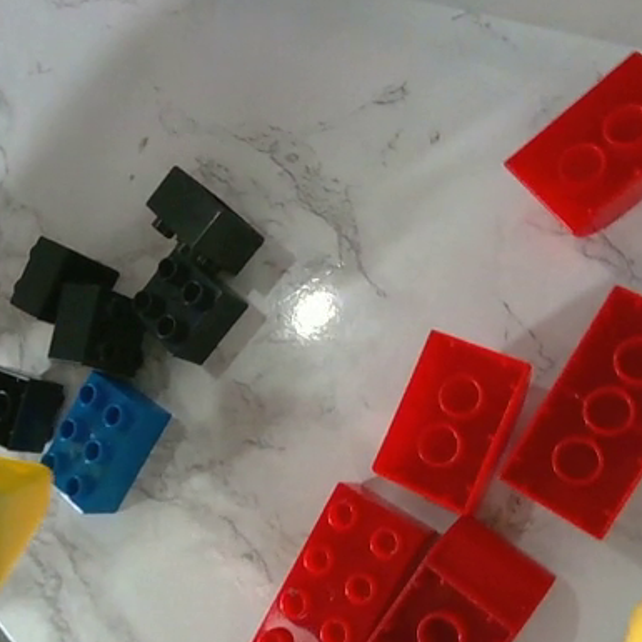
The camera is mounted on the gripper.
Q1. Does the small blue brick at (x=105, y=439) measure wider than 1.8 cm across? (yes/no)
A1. Yes.

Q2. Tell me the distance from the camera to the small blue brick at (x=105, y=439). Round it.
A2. 25 cm.

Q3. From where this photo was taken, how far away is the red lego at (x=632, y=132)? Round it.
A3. 19 cm.

